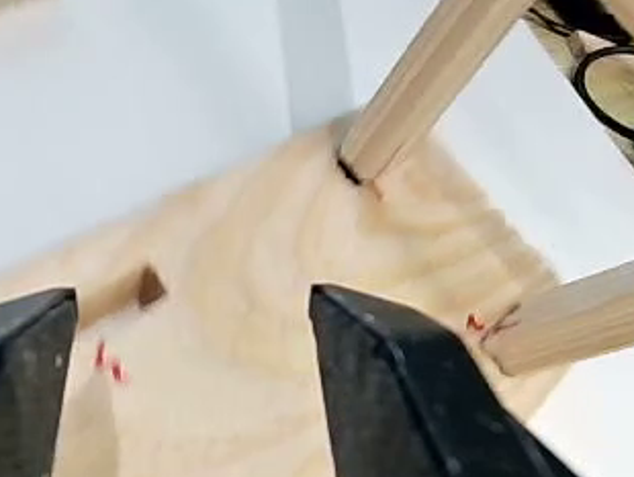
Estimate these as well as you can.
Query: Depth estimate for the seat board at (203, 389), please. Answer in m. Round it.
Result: Roughly 0.17m.
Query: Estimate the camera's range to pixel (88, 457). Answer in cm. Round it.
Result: It's roughly 15cm from the lens.
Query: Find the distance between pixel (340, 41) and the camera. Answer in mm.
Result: The depth is 339mm.
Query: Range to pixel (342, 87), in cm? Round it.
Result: Roughly 32cm.
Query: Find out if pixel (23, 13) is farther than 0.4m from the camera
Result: no
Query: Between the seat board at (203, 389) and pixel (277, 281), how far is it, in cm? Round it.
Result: I'd say 5cm.
